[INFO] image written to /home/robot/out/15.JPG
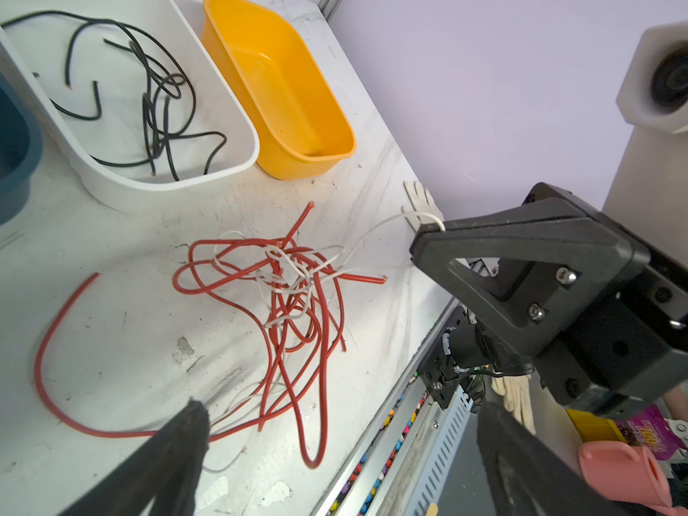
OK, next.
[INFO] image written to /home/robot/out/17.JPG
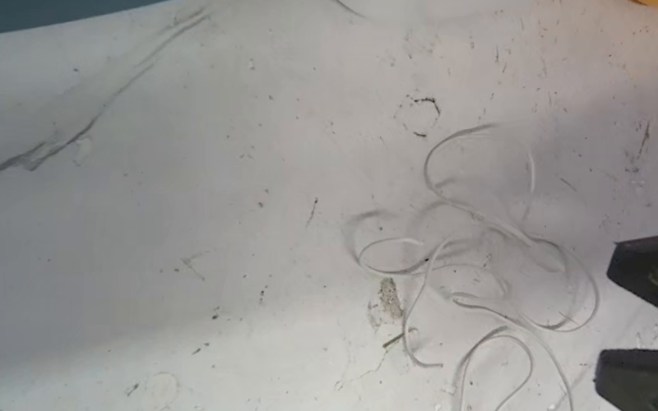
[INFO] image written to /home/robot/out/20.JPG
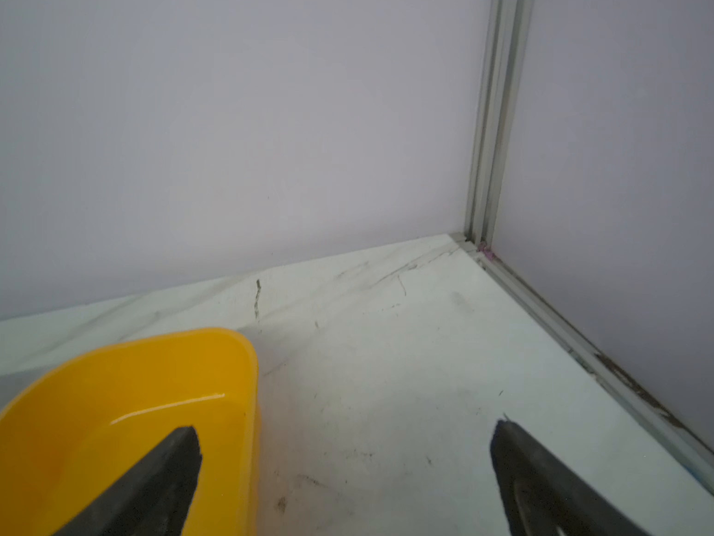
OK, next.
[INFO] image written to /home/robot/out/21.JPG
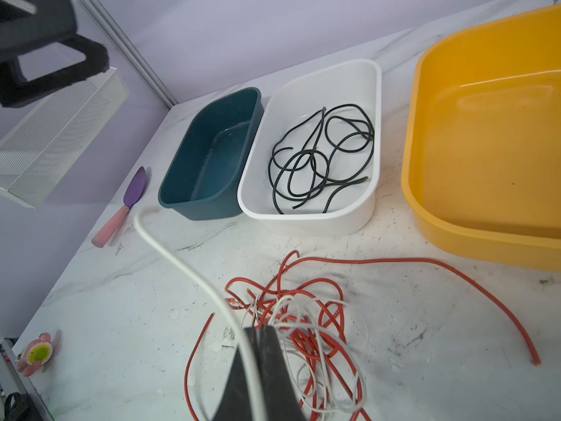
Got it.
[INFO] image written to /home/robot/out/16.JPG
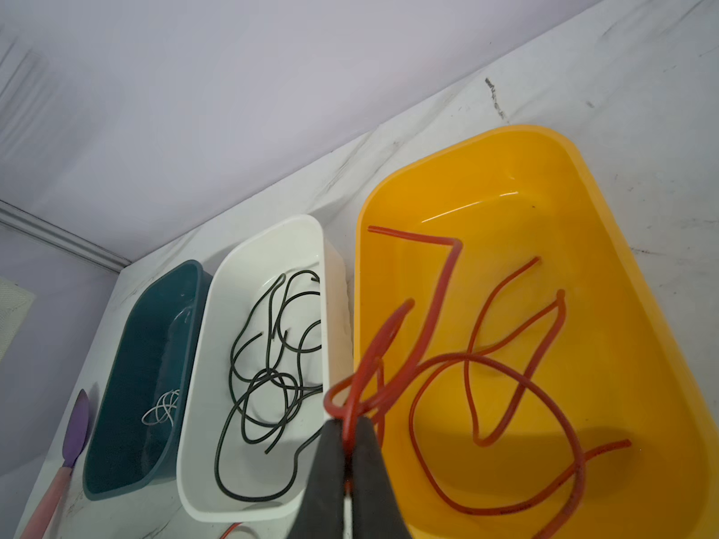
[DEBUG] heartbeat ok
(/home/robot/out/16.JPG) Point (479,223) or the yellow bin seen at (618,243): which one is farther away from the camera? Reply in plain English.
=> It's point (479,223).
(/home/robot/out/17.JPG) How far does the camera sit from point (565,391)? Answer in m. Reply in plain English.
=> 0.269 meters from the camera.
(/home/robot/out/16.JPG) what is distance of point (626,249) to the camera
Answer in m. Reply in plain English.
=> I'd say 0.163 meters.
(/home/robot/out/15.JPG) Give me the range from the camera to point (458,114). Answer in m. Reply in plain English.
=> 0.659 meters, roughly.
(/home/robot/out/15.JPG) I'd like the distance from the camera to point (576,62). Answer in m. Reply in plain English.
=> Roughly 0.515 meters.
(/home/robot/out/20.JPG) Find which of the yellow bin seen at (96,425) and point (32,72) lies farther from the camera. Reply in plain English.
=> That's point (32,72).
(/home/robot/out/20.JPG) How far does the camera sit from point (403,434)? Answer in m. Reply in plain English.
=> 0.234 meters from the camera.
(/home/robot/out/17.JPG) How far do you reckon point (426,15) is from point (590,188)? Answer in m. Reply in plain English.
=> 0.129 meters or so.
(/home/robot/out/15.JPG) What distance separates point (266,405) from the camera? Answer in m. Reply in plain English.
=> Around 0.285 meters.
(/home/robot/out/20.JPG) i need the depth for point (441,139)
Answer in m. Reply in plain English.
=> 0.422 meters from the camera.
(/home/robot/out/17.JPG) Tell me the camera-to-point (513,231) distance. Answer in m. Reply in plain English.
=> It's about 0.276 meters away.
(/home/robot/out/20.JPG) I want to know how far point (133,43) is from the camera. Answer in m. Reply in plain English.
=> Somewhere near 0.291 meters.
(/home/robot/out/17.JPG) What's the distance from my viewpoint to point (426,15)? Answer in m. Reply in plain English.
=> About 0.255 meters.
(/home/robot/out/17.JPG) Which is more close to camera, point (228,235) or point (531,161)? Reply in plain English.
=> It's point (228,235).
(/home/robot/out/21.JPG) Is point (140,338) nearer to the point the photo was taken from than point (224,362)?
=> no
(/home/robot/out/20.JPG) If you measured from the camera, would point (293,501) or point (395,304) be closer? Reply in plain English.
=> Point (293,501) is closer to the camera.
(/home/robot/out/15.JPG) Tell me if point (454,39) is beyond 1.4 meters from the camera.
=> no
